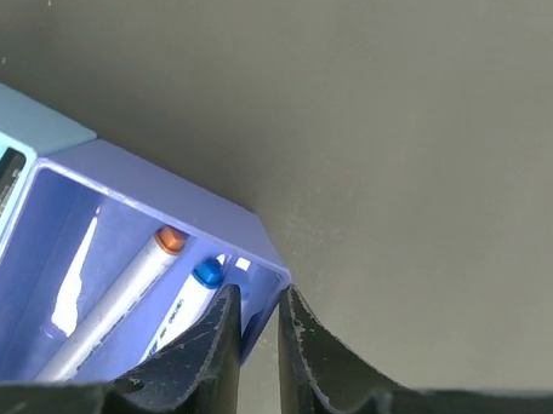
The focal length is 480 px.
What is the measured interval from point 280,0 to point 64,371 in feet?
0.57

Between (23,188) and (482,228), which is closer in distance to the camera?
(23,188)

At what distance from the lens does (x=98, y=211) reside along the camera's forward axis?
190mm

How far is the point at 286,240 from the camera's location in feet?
0.67

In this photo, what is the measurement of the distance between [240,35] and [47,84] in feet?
0.25

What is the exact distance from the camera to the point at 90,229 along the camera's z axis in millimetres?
191

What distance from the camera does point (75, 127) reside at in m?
0.17

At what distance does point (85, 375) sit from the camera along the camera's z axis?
0.20 m

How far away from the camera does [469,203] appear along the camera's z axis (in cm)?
21.0

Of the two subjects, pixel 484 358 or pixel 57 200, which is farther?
pixel 484 358

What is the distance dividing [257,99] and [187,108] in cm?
2.8

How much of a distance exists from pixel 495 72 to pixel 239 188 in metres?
0.12

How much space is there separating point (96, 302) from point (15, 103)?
8.4 centimetres

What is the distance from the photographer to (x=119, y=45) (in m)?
0.18

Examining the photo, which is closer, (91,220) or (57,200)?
(57,200)

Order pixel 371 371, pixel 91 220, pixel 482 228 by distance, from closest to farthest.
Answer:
pixel 371 371, pixel 91 220, pixel 482 228

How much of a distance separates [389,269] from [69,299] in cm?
13.9

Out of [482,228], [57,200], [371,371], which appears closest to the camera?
[371,371]

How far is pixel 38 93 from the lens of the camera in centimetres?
18.2

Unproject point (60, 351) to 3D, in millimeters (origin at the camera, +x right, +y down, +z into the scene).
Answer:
(-90, 60, 193)

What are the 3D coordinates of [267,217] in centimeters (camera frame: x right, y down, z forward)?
(-0.4, 0.4, 20.2)

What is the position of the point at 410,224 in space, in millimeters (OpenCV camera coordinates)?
(59, 8, 209)

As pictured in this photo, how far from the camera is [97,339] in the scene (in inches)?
7.62
